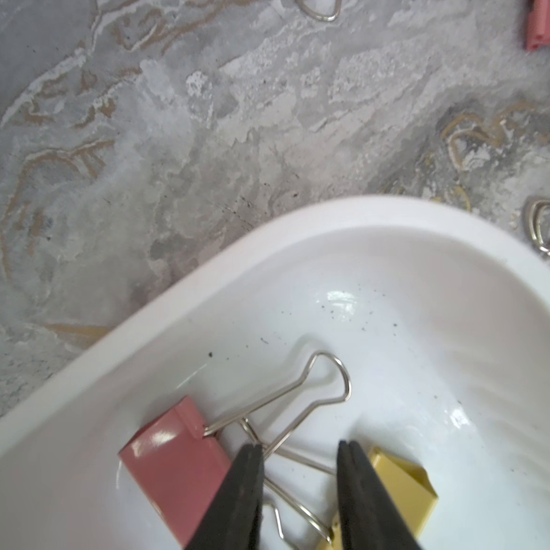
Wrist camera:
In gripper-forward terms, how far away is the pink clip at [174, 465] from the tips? About 1.3 cm
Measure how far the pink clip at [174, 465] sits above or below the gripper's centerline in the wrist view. Down: 2.4 cm
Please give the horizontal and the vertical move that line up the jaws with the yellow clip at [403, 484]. Right: 3.7 cm; down: 2.6 cm
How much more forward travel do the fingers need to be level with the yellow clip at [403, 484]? About 0.7 cm
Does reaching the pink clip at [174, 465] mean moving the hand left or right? Left
